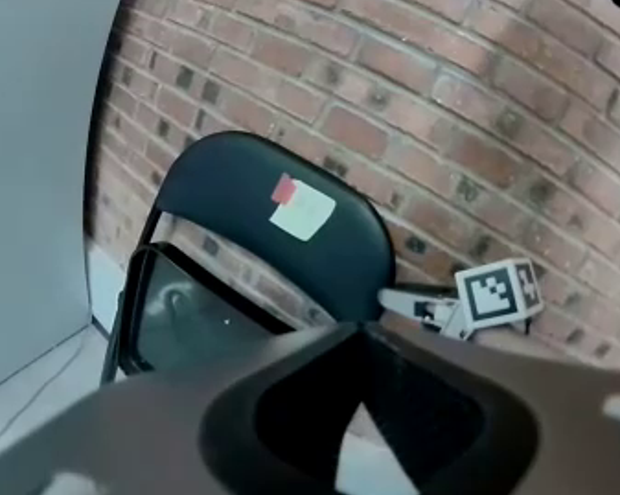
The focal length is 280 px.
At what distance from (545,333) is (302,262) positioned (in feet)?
1.476

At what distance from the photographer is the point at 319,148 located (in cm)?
41.7

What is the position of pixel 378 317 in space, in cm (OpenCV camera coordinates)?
(10.8, 11.7, 45.1)

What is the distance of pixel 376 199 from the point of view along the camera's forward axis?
41.6cm

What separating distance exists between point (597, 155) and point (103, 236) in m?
1.173

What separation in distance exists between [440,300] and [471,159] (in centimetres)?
20.2

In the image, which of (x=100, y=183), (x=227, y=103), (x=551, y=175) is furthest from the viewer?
(x=100, y=183)

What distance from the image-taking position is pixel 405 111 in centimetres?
34.4

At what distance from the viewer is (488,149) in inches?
12.63

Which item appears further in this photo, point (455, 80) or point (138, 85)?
point (138, 85)

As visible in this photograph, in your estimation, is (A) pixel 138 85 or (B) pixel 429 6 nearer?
(B) pixel 429 6

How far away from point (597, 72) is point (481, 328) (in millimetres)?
387

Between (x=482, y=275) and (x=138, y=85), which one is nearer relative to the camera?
(x=482, y=275)

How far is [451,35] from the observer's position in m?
0.274

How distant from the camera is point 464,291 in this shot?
0.940 feet

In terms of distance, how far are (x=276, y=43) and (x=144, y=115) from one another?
0.359 meters

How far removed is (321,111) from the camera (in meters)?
0.391

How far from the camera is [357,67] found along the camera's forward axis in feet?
1.122

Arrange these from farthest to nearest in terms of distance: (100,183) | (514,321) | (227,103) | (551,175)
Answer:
(100,183) > (227,103) > (551,175) > (514,321)

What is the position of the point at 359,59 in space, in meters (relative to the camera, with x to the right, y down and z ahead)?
(0.066, -0.268, 0.336)

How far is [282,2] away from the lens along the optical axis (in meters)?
0.338

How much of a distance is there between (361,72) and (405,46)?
0.074 m

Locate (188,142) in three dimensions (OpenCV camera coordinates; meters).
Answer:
(-0.247, -0.199, 0.516)
